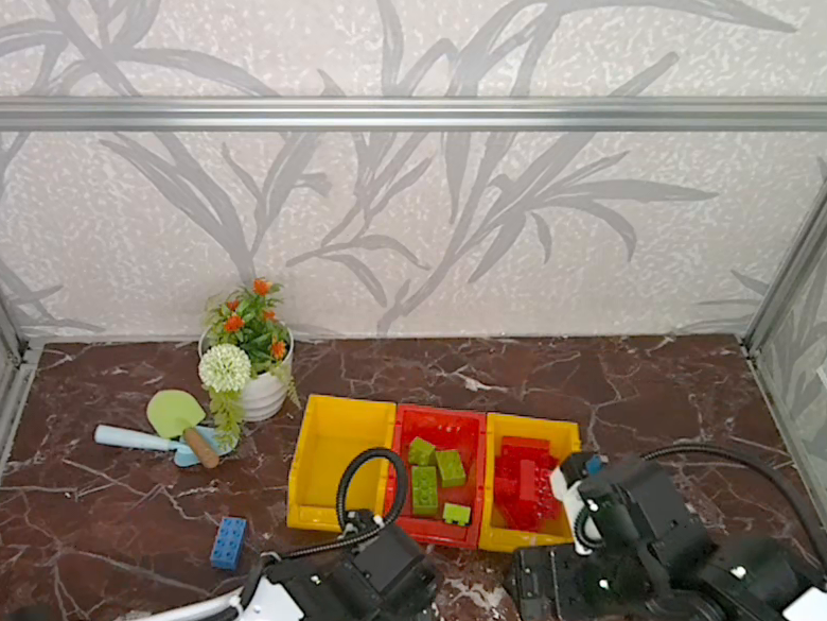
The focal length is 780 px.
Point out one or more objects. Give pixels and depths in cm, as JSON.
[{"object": "potted plant orange flowers", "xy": [246, 359], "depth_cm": 100.8}, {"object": "green toy shovel", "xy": [173, 415], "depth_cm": 113.5}]
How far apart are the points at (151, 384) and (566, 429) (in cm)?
60.9
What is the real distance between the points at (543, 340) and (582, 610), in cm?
62.2
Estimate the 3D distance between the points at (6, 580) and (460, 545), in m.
0.570
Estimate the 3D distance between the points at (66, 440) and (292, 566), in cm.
61.1
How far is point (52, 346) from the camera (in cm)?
124.2
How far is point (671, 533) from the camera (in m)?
0.583
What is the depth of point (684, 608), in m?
0.538
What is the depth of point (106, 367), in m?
1.207
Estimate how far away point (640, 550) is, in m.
0.597
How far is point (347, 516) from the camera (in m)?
0.781
